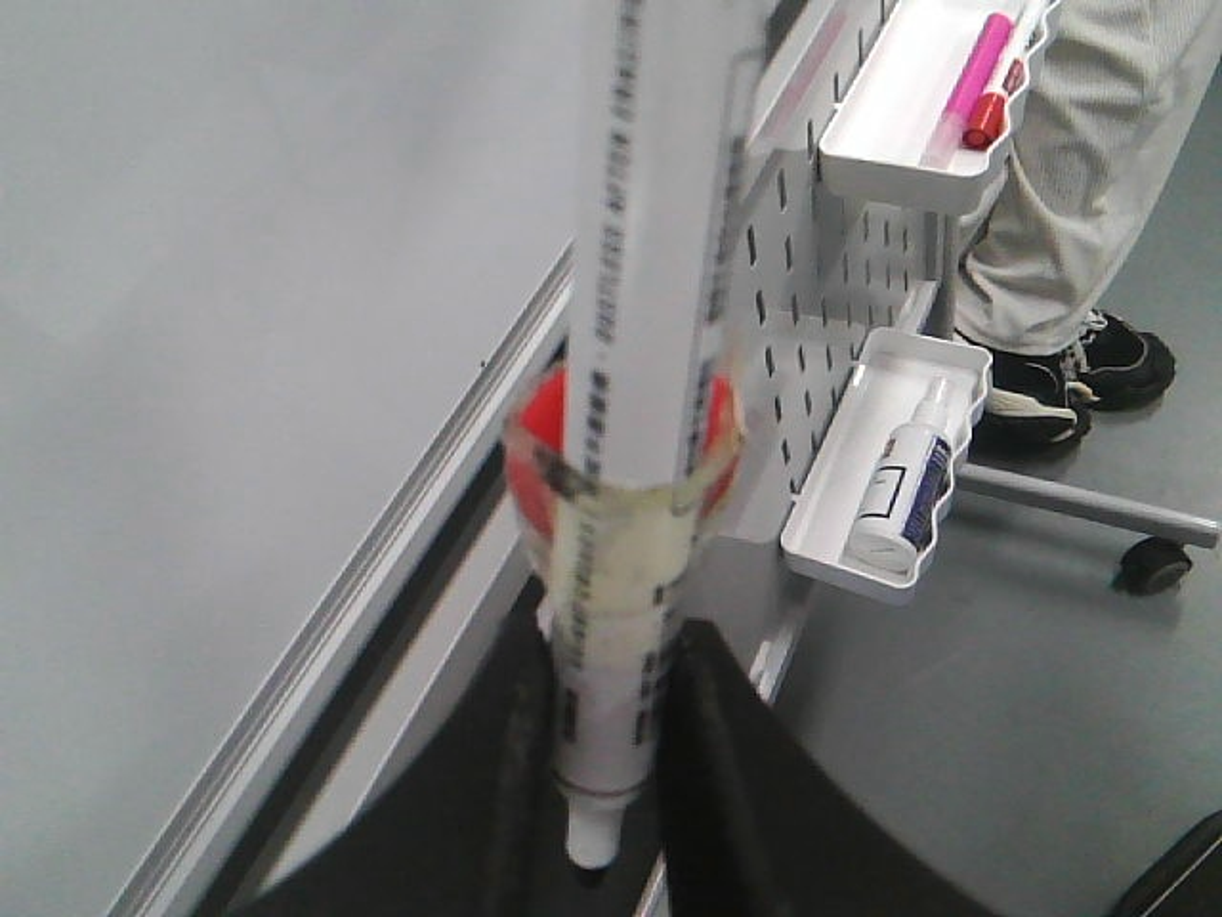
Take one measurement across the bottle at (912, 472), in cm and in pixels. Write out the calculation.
Real size ≈ 4.4 cm
Edges: (879, 460), (946, 486)
Size in the image = √((946 − 879)² + (486 − 460)²) = 72 px
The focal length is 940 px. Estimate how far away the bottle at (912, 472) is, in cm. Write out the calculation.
Distance from the camera = focal length × real size / size in the image = 940 × 4.4 / 72 = 57.4 cm
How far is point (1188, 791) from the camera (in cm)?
88.6
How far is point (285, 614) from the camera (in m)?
0.220
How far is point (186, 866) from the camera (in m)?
0.207
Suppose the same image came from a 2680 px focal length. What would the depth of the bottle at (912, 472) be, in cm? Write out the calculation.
Distance from the camera = focal length × real size / size in the image = 2680 × 4.4 / 72 = 163.8 cm
